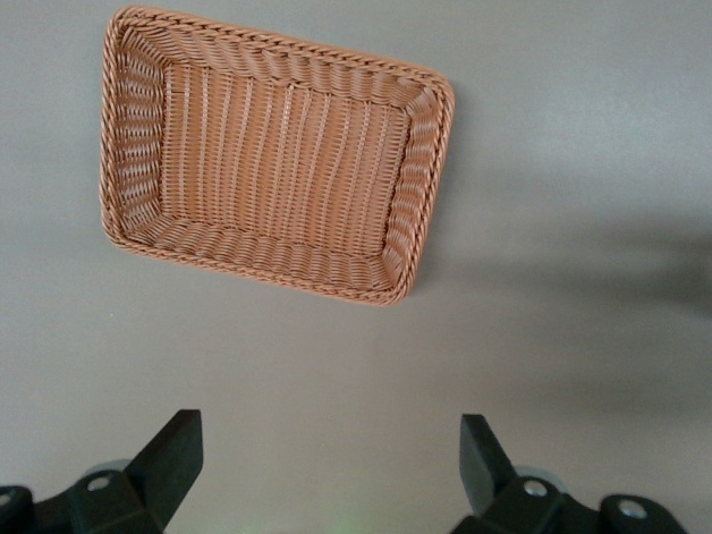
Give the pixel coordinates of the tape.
tape not visible
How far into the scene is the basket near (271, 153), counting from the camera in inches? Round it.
about 20 inches
